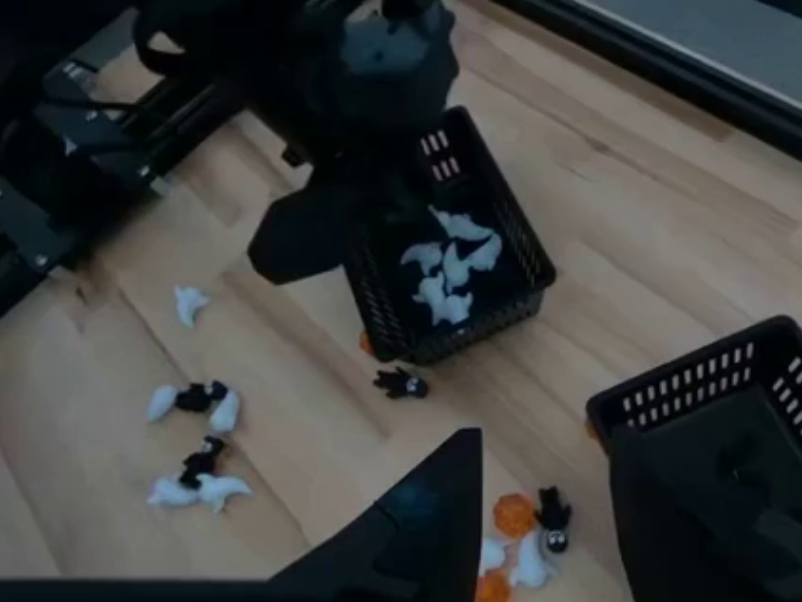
**Tell me the along-axis distance from the gripper's tips to the far-centre basket at (470, 188). Give it in cm. Format: JSON**
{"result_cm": 36.3}

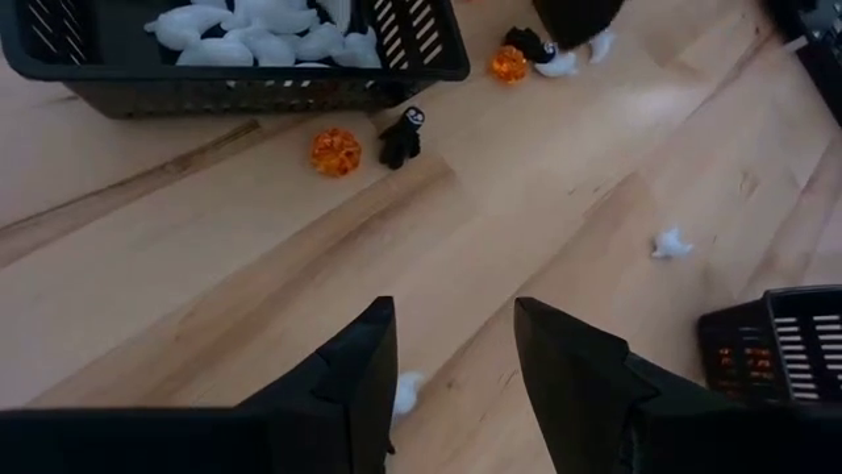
**Tell me the along-axis distance from the gripper's tips to the white ghost at (179, 26). Give it in cm. Format: JSON**
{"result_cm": 9.9}

